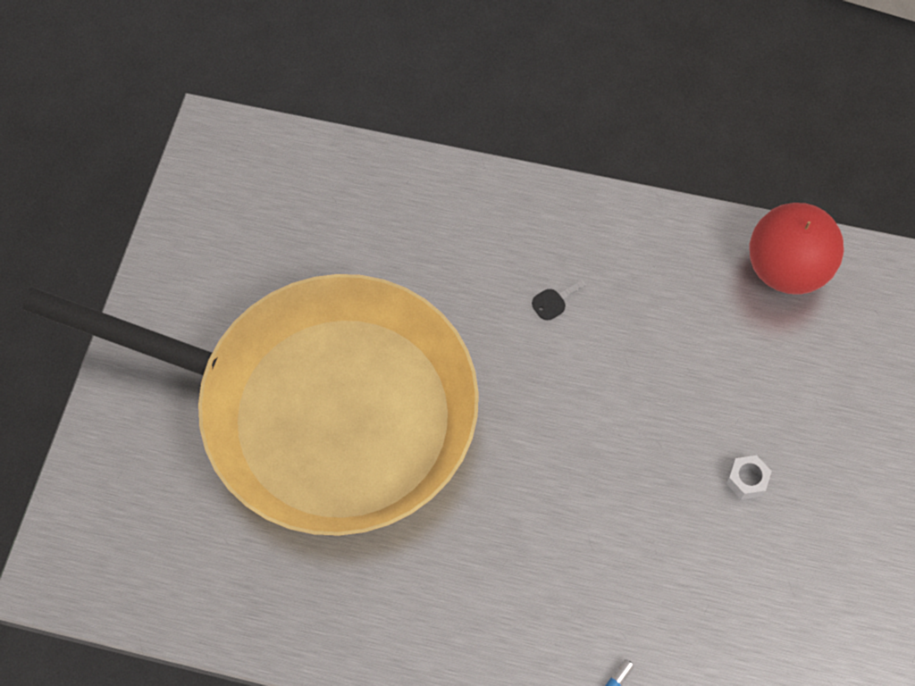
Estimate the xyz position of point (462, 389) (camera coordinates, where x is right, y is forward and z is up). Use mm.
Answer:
(4, 1143, -41)

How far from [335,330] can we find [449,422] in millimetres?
139

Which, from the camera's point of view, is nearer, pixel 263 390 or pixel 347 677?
pixel 347 677

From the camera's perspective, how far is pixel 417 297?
1.161 metres

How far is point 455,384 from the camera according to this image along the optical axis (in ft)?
3.785

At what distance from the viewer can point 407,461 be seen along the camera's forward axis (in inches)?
44.97

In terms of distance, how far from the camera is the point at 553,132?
6.649 ft

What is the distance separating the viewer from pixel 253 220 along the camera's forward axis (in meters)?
1.245

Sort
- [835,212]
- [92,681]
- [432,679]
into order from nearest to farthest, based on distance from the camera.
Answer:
[432,679], [92,681], [835,212]

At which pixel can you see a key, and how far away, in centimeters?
[553,301], 120.5 centimeters

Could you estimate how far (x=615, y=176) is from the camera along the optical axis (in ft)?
6.543

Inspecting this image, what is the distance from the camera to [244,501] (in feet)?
3.563

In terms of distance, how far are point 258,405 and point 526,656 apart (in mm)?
321

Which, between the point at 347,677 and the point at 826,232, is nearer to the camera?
the point at 347,677

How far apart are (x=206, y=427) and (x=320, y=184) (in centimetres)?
27.8

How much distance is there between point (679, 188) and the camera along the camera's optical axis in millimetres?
1985

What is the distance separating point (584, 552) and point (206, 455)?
340mm

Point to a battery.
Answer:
[621, 673]

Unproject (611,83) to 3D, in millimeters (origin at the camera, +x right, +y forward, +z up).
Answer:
(243, 2063, 409)
